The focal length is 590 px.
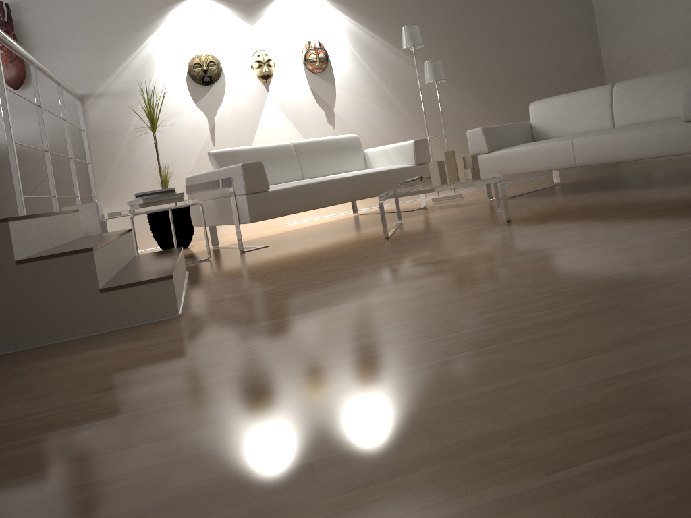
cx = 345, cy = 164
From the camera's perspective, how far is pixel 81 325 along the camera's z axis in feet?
6.75

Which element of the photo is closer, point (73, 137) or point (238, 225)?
point (238, 225)

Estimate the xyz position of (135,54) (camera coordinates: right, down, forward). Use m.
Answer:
(-1.95, -1.02, 5.49)

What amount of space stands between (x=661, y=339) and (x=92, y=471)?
105cm

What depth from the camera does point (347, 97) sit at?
19.5ft

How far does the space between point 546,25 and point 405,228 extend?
389cm

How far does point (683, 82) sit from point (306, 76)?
3.27 metres

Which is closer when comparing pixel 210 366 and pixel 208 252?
pixel 210 366

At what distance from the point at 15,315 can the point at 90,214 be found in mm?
1417

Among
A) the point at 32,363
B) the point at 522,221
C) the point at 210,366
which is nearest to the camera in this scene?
the point at 210,366

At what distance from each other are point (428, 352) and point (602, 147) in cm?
298

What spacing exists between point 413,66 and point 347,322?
4.78 metres

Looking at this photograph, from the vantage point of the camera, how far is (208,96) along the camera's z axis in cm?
563

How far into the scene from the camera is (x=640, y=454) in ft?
2.47

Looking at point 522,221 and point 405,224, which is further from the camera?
point 405,224

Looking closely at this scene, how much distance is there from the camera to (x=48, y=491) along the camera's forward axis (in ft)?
3.04

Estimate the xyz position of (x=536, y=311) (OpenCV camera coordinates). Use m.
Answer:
(0.47, 0.36, 1.45)

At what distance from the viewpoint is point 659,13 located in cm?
580

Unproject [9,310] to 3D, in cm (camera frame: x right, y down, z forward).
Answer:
(-114, 50, 201)

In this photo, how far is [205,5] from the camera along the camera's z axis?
18.6ft

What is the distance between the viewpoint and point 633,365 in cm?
104

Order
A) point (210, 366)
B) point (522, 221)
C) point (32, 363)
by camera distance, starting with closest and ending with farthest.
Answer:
point (210, 366) < point (32, 363) < point (522, 221)

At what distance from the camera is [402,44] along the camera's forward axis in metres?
5.59
